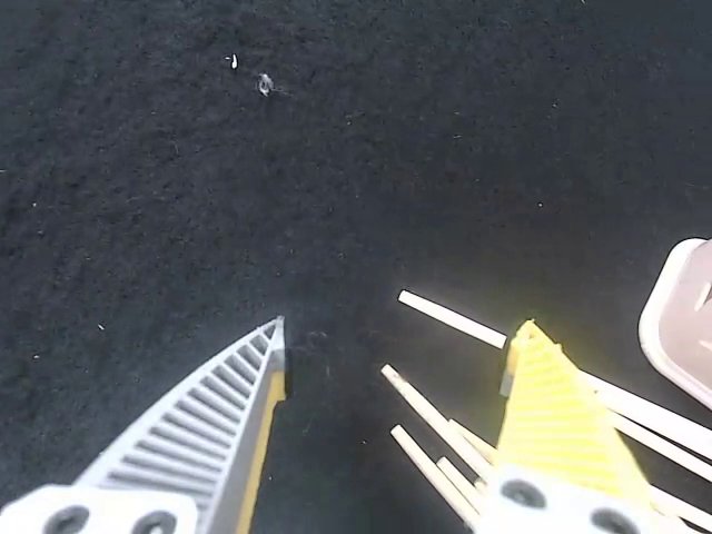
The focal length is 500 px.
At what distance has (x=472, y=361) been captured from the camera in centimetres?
20.2

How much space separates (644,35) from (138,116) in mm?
265

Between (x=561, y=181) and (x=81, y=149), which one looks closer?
(x=81, y=149)

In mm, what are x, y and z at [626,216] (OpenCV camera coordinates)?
(133, -20, 238)

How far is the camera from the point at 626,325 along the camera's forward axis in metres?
0.222

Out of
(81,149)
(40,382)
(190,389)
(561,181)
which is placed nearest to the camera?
(190,389)

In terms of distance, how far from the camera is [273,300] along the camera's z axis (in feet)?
0.641

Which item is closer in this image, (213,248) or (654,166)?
(213,248)

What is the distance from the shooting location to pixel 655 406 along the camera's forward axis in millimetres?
212

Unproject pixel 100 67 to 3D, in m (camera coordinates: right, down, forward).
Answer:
(-0.100, -0.079, 0.210)

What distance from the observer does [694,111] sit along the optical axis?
26.6cm

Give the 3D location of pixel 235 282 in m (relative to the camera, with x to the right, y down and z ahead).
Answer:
(-0.041, 0.009, 0.195)

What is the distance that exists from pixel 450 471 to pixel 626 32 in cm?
24.6

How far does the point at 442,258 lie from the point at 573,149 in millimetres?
91

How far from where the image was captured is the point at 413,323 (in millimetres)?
202

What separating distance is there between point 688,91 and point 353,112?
0.187 m

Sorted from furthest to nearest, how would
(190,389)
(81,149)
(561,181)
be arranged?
(561,181) > (81,149) > (190,389)

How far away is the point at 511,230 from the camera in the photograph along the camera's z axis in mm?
223

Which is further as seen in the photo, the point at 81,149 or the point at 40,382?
the point at 81,149

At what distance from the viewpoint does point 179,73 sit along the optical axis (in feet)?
0.706

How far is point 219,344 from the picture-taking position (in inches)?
7.37

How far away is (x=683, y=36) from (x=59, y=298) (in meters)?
0.339

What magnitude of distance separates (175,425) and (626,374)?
194 mm
